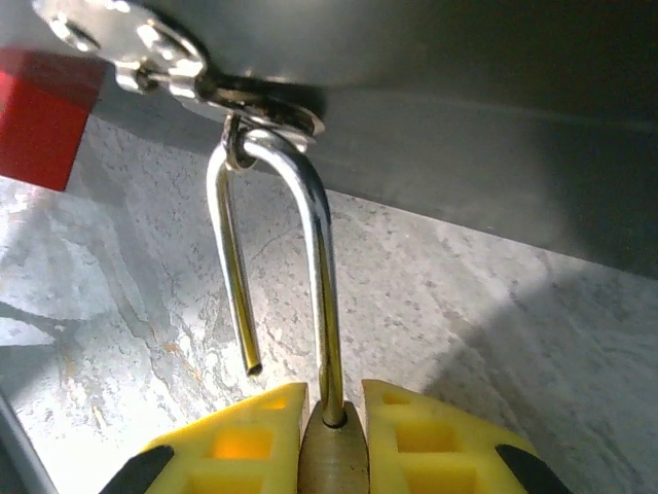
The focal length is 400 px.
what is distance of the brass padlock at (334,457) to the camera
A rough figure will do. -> 3 in
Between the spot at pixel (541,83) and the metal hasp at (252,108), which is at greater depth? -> the metal hasp at (252,108)
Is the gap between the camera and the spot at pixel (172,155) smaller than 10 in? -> yes
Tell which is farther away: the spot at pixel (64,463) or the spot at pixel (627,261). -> the spot at pixel (64,463)
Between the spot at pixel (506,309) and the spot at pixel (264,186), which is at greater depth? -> the spot at pixel (264,186)
